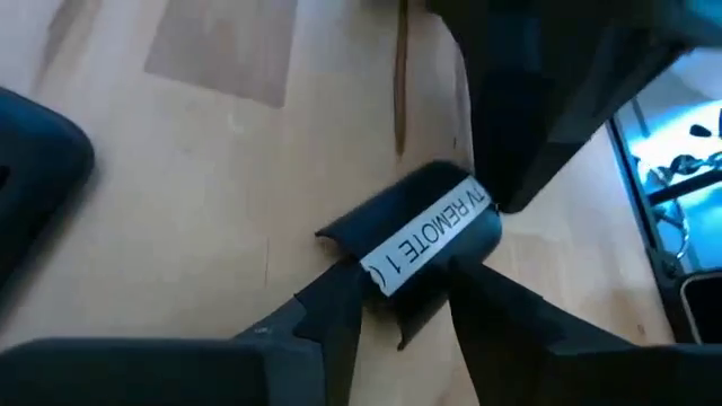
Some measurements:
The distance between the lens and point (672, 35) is 9.1 centimetres.
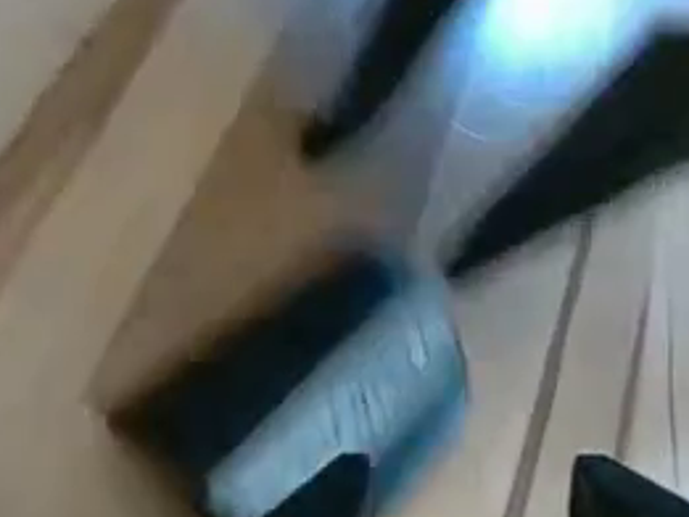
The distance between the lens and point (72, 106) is 10.4 centimetres.
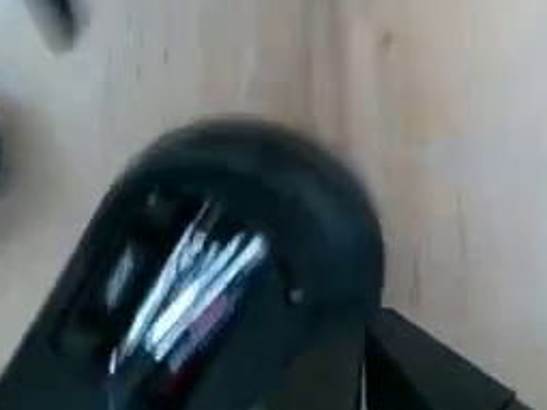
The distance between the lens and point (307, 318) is 11.4 centimetres.
